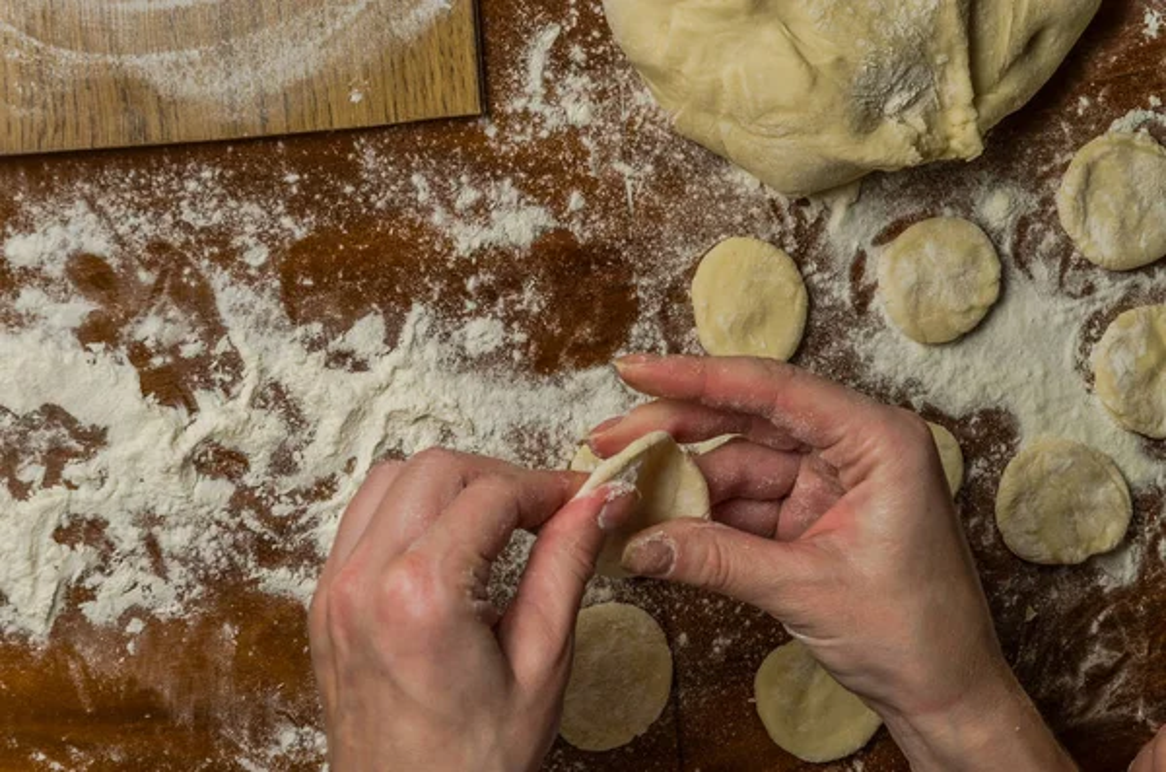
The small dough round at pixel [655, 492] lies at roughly 53.4 centimetres from the camera.
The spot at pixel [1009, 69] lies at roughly 59.0 centimetres from the camera.
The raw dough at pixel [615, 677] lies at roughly 60.5 centimetres from the camera.
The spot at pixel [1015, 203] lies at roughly 63.0 centimetres from the camera.
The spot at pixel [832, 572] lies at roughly 52.1 centimetres from the camera.
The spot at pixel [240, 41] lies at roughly 58.8 centimetres from the camera.
